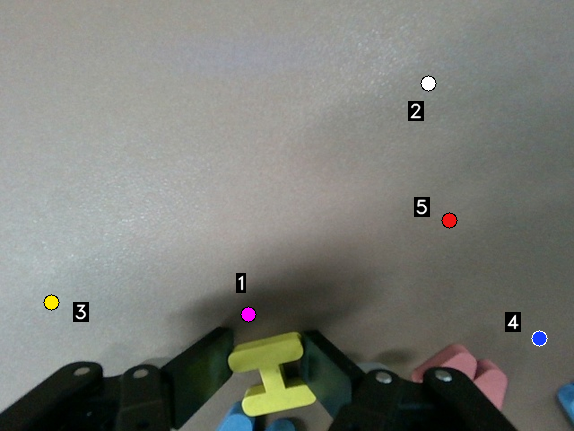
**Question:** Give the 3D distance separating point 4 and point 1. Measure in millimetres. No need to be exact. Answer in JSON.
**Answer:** {"estimate_mm": 119}

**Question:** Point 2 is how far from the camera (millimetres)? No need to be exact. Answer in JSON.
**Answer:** {"estimate_mm": 129}

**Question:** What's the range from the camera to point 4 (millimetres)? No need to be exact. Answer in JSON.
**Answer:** {"estimate_mm": 140}

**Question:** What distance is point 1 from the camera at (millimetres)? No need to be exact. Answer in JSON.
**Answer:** {"estimate_mm": 146}

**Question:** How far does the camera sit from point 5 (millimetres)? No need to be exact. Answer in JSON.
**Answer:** {"estimate_mm": 136}

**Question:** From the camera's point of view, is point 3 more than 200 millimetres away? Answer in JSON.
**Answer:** {"estimate": false}

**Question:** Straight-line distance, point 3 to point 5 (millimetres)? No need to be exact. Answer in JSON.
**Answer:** {"estimate_mm": 171}

